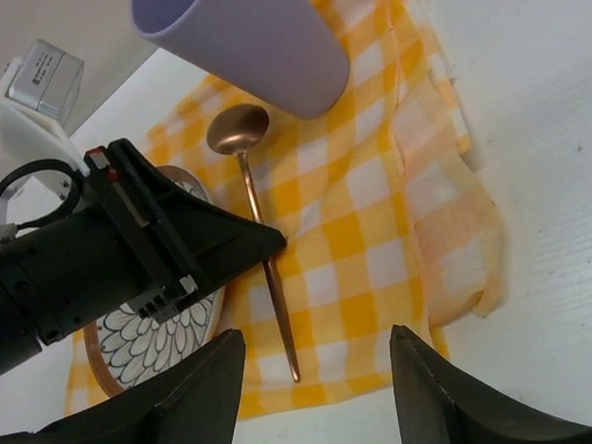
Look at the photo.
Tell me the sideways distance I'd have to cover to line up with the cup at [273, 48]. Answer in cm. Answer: 2.8 centimetres to the left, more or less.
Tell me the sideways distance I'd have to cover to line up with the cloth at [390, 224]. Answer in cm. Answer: 3.9 centimetres to the right, more or less.
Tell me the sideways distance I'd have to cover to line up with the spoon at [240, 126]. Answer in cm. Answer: 6.0 centimetres to the left, more or less.
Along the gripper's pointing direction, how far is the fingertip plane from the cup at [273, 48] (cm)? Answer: Still 19.0 centimetres.
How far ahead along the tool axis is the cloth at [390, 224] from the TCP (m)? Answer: Still 0.112 metres.
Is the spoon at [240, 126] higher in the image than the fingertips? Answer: Yes.
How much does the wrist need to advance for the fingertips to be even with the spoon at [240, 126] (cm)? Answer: 21.1 centimetres or so.
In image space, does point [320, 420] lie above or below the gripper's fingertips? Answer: In the shot, point [320, 420] is below the gripper's fingertips.
